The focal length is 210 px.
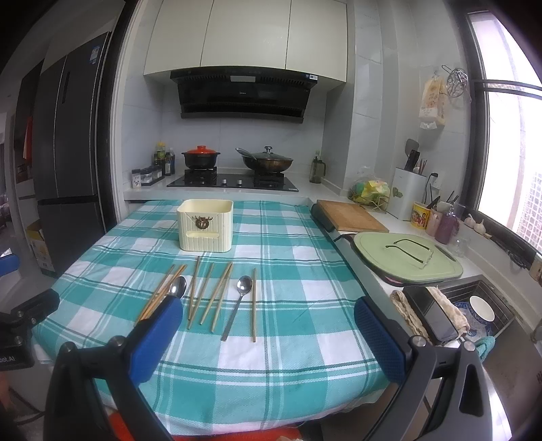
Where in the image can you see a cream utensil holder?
(205, 225)

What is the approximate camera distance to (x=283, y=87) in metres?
1.091

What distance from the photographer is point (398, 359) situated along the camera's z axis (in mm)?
62

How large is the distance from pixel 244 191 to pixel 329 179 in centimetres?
62.1

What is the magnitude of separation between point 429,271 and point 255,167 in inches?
40.57

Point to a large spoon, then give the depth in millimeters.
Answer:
(177,288), 417 millimeters

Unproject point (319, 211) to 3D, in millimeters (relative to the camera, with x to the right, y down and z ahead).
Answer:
(215, -95, 838)

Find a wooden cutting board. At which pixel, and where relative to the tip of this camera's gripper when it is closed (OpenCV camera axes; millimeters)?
[349, 216], offset (313, -107, 629)

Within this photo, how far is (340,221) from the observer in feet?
2.314

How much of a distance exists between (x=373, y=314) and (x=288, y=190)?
3.502 feet

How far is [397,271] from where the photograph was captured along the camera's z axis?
1.411 ft

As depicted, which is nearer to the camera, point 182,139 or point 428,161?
point 428,161

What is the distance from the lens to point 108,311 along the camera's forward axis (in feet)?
1.069

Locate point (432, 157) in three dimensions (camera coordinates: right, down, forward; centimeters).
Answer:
(81.2, -38.1, 73.2)

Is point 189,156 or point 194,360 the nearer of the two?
point 194,360

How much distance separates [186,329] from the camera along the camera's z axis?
33.8cm

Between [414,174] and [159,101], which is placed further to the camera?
[159,101]

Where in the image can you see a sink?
[490,370]

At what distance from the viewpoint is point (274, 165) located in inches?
45.40

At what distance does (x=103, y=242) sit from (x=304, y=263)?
2.234 feet

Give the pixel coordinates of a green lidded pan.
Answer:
[406,259]

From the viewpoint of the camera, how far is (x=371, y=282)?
1.457ft

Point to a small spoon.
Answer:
[244, 284]
